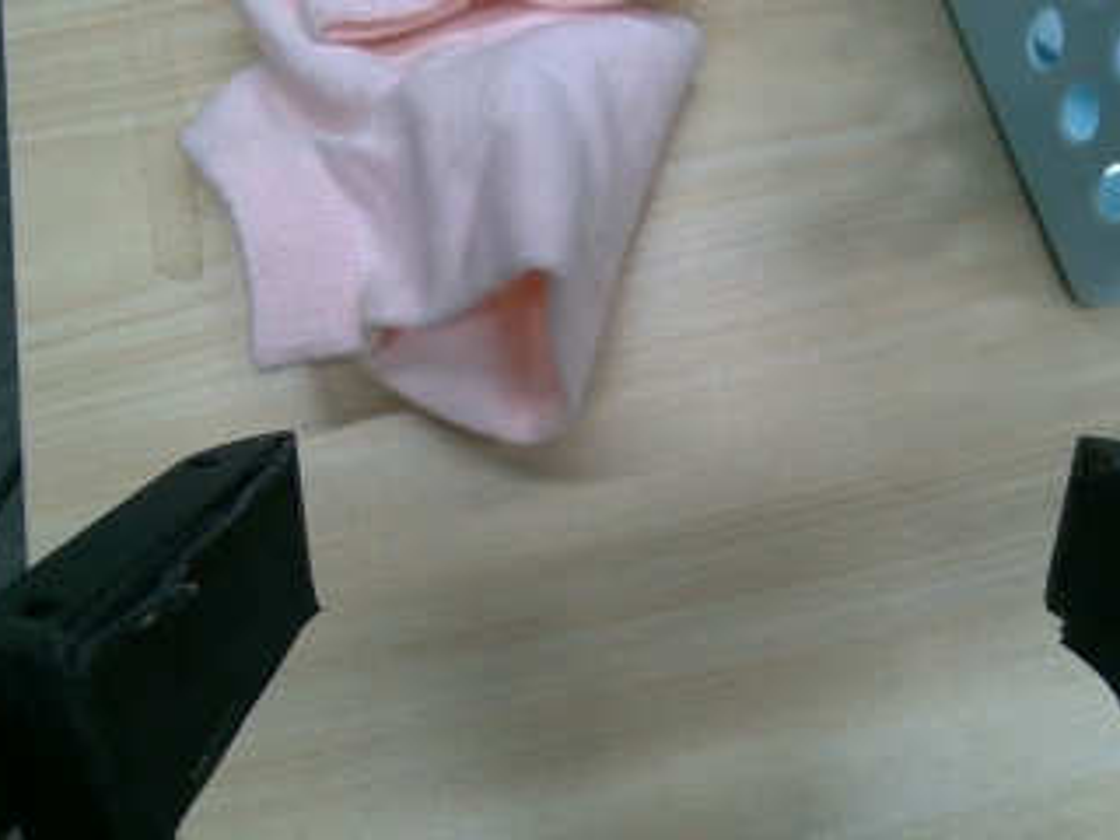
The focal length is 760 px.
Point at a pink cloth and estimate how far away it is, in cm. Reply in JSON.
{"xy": [432, 166], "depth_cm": 11.9}
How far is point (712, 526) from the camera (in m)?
0.13
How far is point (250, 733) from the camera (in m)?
0.13
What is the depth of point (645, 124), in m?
0.14
